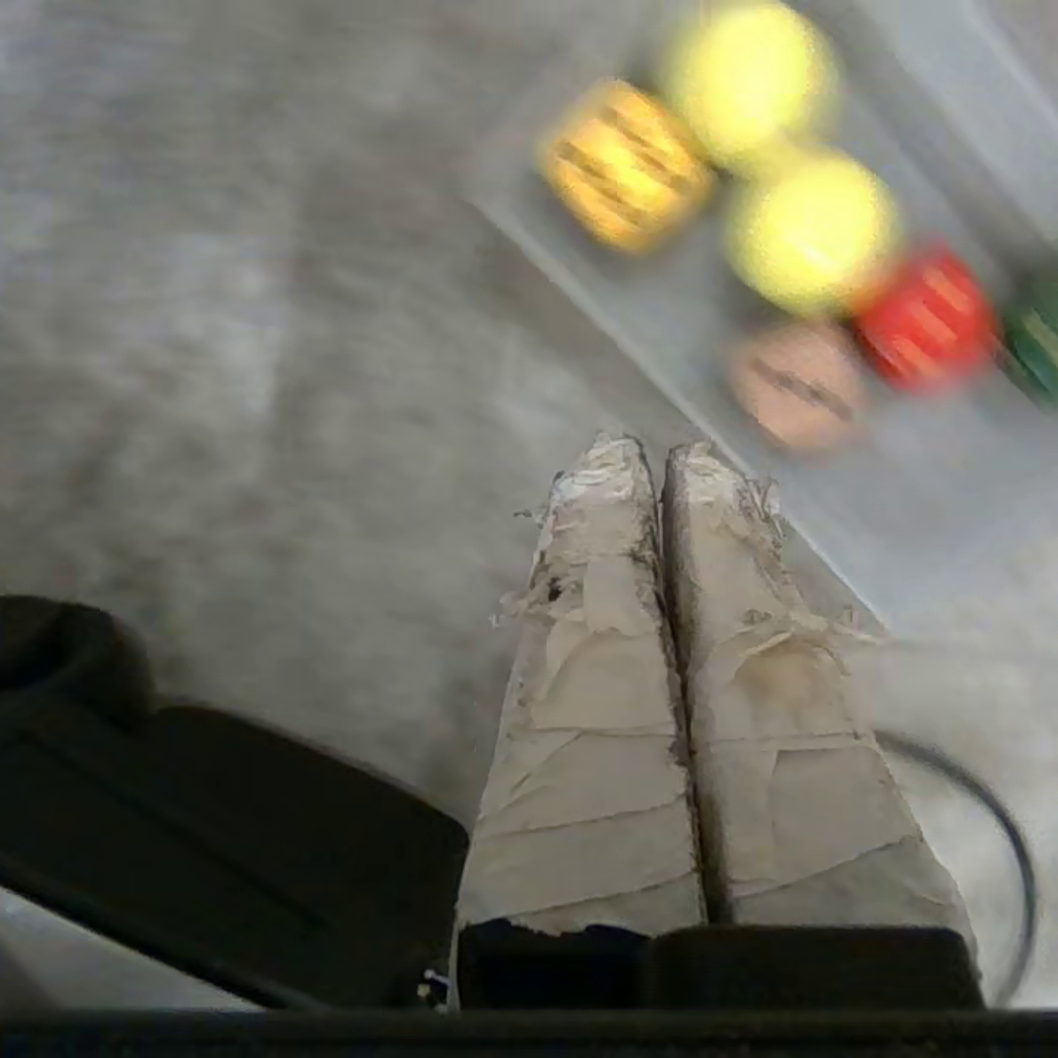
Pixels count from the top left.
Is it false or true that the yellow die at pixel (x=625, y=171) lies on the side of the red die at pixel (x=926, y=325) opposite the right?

true

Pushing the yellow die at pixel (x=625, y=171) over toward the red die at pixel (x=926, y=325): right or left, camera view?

right

